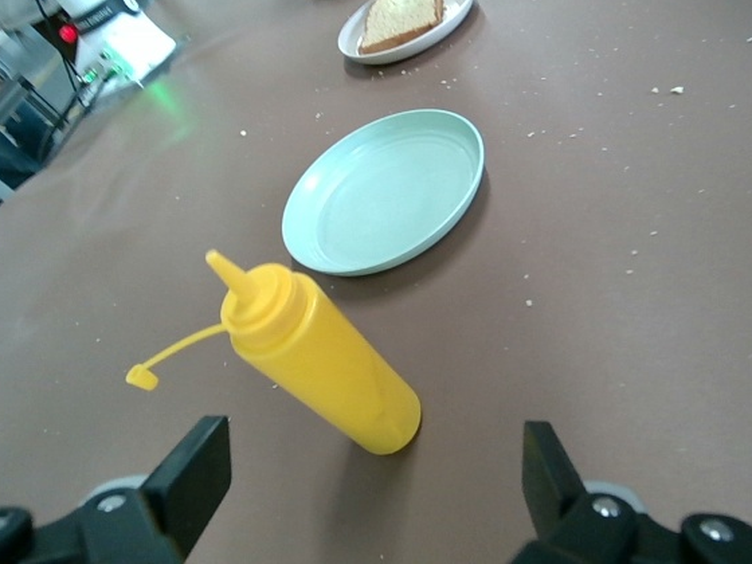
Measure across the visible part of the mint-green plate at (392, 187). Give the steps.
Actual size: about 19.4 cm
Edges: (293, 255), (477, 132)
Apparent size = sqrt((477 - 293)^2 + (255 - 132)^2) = 221 px
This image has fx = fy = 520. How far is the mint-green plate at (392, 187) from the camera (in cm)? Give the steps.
Distance = focal length * actual size / apparent size = 520 * 19.4 / 221 = 45.6 cm
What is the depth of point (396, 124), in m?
0.53
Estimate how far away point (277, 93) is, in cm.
75.0
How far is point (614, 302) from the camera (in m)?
0.33
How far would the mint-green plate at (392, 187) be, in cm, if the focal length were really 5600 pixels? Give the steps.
Distance = focal length * actual size / apparent size = 5600 * 19.4 / 221 = 491.6 cm
